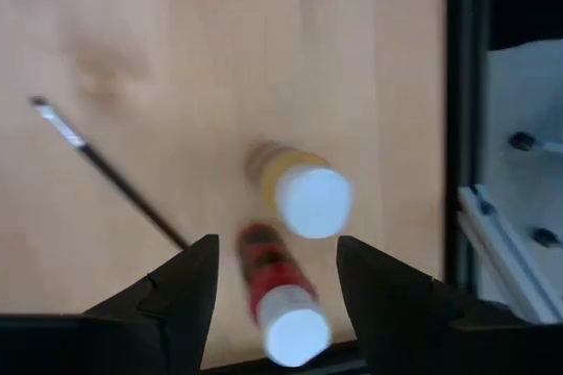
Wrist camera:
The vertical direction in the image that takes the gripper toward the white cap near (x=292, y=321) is down.
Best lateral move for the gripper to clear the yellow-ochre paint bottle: left.
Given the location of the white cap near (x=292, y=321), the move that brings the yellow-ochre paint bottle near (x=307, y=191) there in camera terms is 4 millimetres to the left, 53 millimetres down and 10 millimetres forward.
